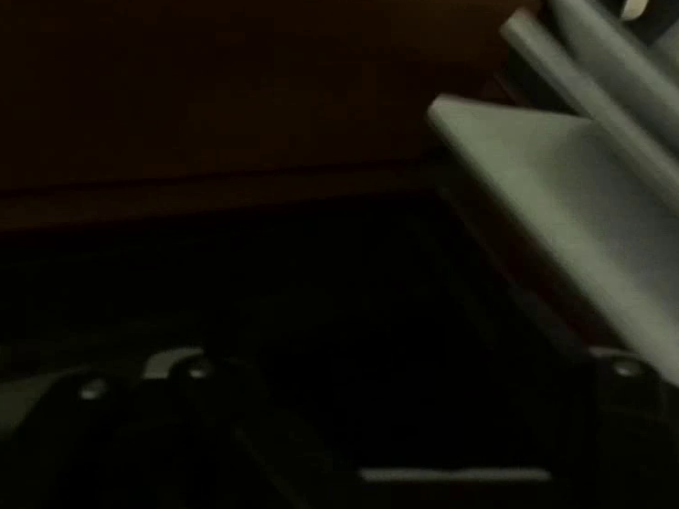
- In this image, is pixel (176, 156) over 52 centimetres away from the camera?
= No.
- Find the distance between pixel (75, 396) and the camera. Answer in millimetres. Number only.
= 112
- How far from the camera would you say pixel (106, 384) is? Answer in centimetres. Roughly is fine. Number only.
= 11
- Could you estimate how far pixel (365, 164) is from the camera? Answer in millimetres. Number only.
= 339
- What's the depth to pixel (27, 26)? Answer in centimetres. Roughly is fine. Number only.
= 18
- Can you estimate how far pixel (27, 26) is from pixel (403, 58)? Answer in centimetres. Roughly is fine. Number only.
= 15
